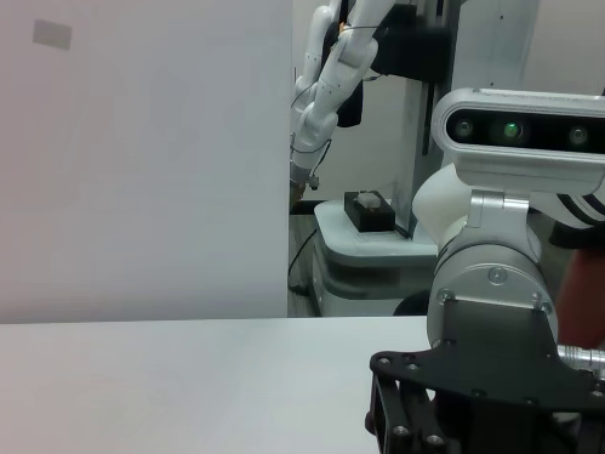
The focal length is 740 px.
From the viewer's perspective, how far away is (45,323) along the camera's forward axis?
2.413 feet

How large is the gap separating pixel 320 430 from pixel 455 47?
1.51 metres

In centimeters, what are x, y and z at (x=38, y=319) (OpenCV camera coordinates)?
(-25.9, 9.1, 73.4)

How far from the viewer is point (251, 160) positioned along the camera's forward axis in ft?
2.29

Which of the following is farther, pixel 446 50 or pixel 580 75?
pixel 580 75

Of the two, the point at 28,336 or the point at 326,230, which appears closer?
the point at 28,336

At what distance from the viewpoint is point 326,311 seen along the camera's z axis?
2.14 m

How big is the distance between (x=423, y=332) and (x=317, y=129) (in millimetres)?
1237

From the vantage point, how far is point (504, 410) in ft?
0.92

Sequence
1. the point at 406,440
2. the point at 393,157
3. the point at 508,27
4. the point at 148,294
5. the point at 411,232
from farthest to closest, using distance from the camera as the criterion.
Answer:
the point at 393,157 → the point at 411,232 → the point at 508,27 → the point at 148,294 → the point at 406,440

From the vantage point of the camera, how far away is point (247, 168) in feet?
2.29

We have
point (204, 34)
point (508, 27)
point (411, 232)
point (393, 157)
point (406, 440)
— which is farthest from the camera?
point (393, 157)

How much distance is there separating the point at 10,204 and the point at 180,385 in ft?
0.78

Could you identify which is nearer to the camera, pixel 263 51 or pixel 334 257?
pixel 263 51

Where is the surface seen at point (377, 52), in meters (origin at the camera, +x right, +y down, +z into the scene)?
(0.193, -0.446, 1.900)

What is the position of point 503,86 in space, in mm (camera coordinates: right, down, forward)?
(529, -368, 1946)

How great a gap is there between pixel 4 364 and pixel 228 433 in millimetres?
219

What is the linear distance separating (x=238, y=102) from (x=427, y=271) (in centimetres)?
148.4

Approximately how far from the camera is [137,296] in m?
0.74

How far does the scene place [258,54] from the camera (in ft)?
2.16

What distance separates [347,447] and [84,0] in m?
0.42

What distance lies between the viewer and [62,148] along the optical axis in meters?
0.67

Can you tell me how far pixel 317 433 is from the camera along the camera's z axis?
0.57m
